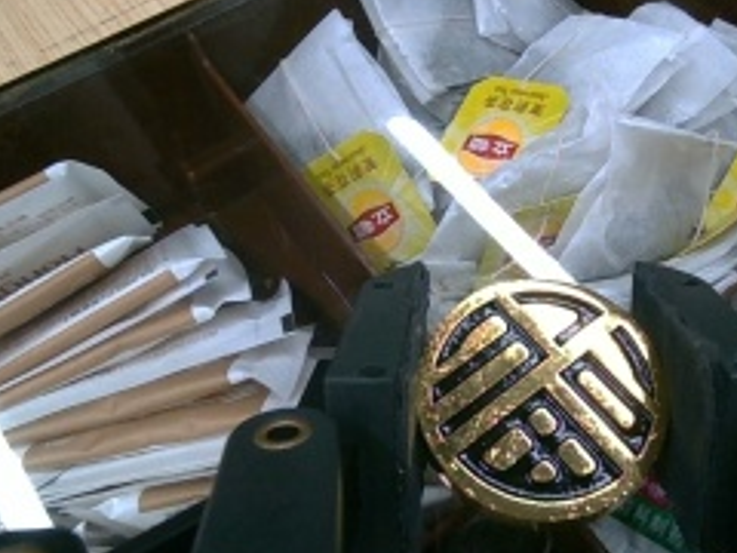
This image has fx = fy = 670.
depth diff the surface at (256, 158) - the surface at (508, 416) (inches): 4.5
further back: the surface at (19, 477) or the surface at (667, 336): surface at (19, 477)
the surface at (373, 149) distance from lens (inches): 6.3
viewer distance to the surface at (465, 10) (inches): 7.0
